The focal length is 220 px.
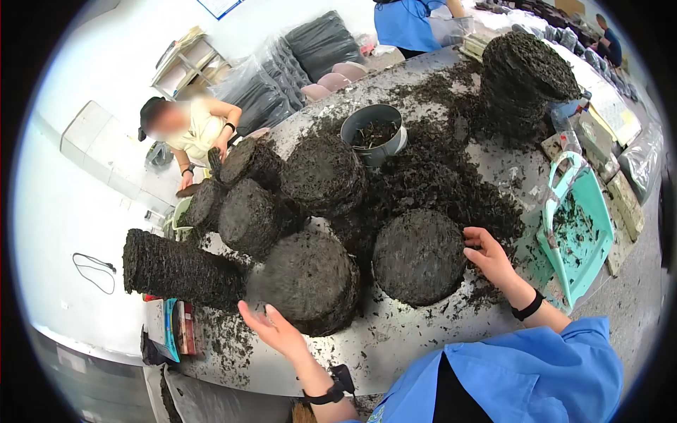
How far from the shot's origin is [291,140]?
906mm

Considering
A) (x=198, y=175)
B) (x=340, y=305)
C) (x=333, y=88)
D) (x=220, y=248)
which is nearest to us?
(x=340, y=305)

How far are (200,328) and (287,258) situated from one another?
0.783 metres

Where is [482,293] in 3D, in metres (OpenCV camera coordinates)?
(0.307, 0.167, 0.400)

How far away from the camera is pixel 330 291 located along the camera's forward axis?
1.283 feet

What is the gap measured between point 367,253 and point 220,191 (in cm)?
58.6

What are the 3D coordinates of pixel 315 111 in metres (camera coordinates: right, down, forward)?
(-0.141, -0.505, 0.925)

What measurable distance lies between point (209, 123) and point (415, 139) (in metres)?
1.072

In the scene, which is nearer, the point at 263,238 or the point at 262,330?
the point at 262,330

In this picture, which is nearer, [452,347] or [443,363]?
[443,363]

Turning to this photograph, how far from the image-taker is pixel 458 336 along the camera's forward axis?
0.389m

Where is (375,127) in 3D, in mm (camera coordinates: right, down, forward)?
(103, -316, 698)

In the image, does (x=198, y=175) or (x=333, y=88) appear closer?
(x=333, y=88)

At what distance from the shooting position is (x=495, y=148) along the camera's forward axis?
50.6 centimetres

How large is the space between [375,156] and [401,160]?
3.09 inches

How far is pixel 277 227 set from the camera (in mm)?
603

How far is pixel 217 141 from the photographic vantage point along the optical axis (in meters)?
0.935

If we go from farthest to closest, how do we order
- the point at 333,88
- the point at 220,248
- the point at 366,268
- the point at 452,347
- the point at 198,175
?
the point at 198,175 → the point at 333,88 → the point at 220,248 → the point at 366,268 → the point at 452,347

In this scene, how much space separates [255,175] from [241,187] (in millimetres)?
121

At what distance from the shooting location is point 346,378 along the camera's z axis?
0.363 m

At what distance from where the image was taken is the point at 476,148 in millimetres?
536

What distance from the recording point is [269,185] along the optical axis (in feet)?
2.460

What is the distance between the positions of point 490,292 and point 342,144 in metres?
0.509
